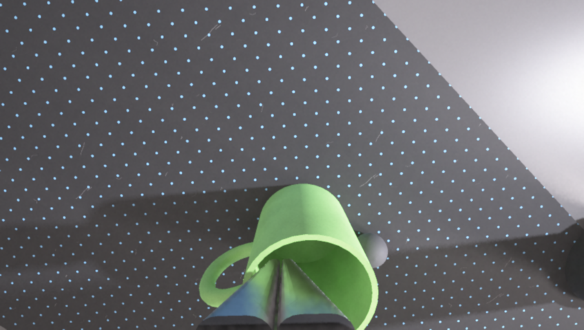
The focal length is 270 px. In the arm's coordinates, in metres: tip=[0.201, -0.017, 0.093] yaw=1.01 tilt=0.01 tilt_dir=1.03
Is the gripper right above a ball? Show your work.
Ball: at (373, 249)
Where the gripper would land: (283, 223)
Gap right in the picture ≈ 0.069 m
Gap up in the picture ≈ -0.014 m
Picture right, in the arm's axes = (cos(yaw), sin(yaw)) = (cos(1.01), sin(1.01)) = (0.532, 0.847)
Picture up, in the arm's axes = (-sin(yaw), cos(yaw)) = (-0.847, 0.532)
Move = gap right × picture right + gap up × picture up = 0.069 × (0.532, 0.847) + (-0.014) × (-0.847, 0.532) = (0.049, 0.051) m
Target = tip + move = (0.201, -0.017) + (0.049, 0.051) = (0.250, 0.034) m
Length of the move = √(0.049² + 0.051²) = 0.071 m
Lined up (within 0.02 m)? 0.071 ≥ 0.02, so no
